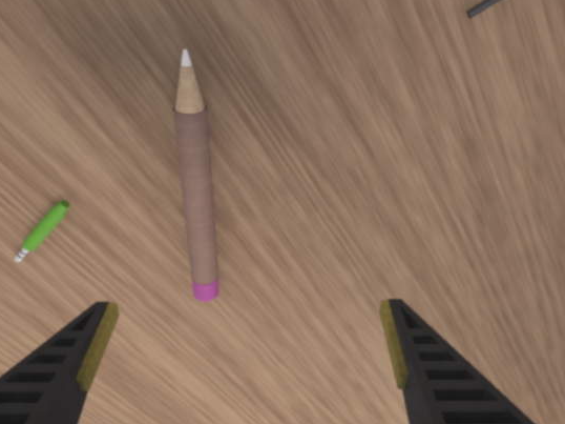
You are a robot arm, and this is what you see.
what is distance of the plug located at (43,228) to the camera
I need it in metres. 0.238 metres
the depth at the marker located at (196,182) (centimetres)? 21.5 centimetres
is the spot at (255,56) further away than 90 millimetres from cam Yes
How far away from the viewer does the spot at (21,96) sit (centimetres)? 20.6 centimetres
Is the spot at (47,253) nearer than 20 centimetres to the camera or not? No
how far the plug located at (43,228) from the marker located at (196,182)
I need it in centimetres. 9.1 centimetres
